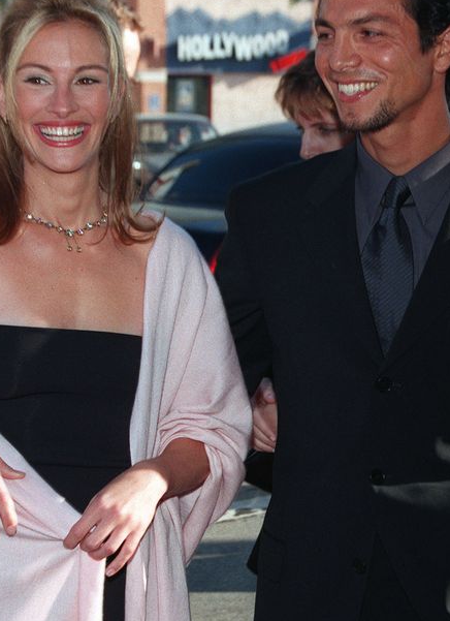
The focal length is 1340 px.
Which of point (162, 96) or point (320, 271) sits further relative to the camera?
point (162, 96)

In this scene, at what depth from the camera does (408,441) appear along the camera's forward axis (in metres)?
2.40

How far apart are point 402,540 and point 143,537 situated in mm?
485

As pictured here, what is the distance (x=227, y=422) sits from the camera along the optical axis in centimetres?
261

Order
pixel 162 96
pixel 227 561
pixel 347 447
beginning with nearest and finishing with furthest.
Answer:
pixel 347 447
pixel 227 561
pixel 162 96

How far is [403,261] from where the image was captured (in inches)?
98.2

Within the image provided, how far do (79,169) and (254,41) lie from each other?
53.8m

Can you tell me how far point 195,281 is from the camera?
103 inches

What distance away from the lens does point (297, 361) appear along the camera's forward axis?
248cm

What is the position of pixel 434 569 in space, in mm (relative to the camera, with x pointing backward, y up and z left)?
(-2394, -462, -373)

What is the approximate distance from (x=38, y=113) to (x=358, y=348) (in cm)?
75

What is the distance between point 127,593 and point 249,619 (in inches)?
115

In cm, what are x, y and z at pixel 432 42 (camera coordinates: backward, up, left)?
(-256, 50, -39)

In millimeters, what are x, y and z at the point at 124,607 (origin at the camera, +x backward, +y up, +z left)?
(-2544, -566, 192)

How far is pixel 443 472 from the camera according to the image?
2412 millimetres

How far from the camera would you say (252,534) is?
6501 mm

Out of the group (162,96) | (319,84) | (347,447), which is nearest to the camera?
(347,447)

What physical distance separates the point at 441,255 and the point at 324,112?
237cm

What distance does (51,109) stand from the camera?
2.55 meters

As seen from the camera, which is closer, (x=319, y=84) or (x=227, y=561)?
(x=319, y=84)

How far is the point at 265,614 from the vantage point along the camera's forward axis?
254cm

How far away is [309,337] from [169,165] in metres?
7.51
